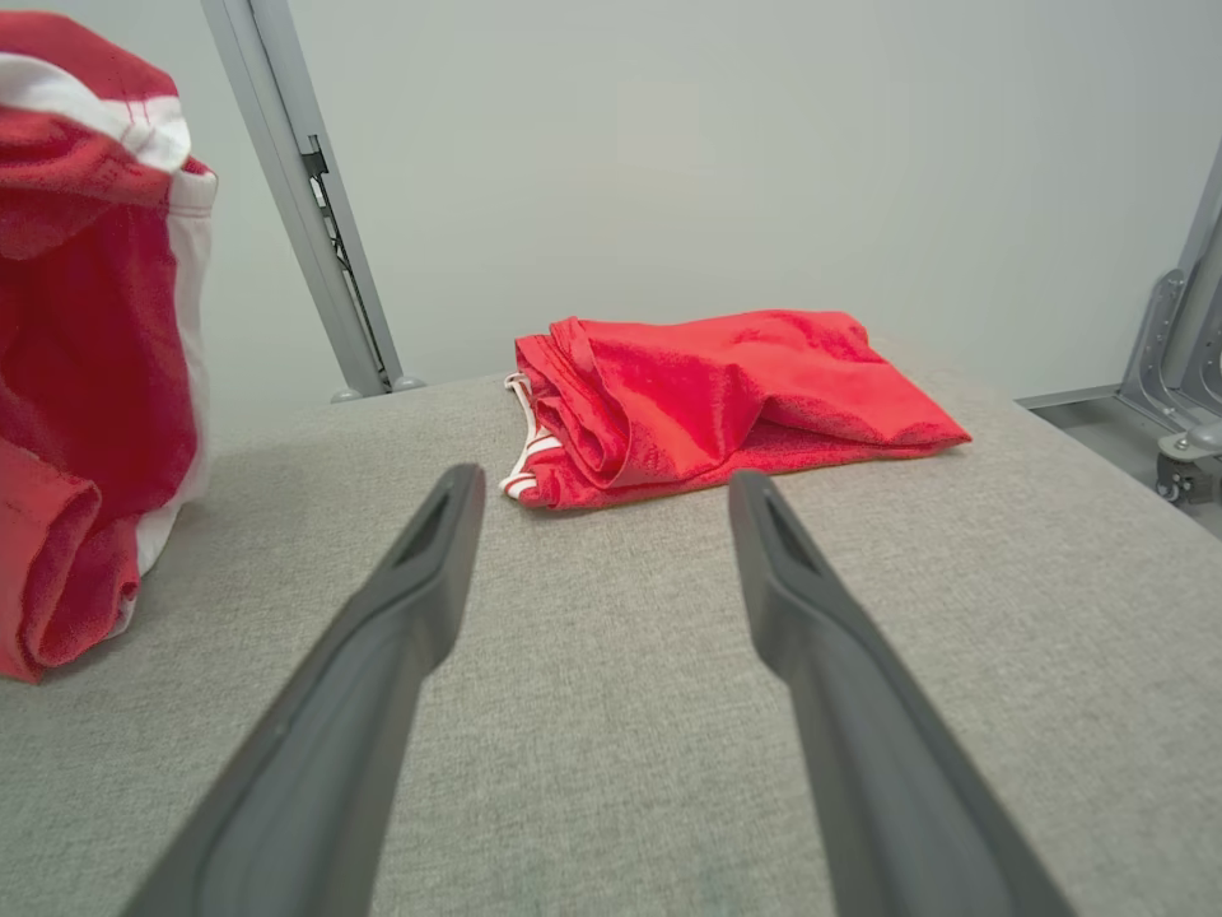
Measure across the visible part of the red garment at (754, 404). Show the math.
Real span ≈ 19.9 cm
Edge pixels: (529, 415), (927, 396)
Span in the image = √((927 − 529)² + (415 − 396)²) = 398 px
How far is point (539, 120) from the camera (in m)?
0.591
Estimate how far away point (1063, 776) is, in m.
0.167
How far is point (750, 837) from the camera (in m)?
0.165
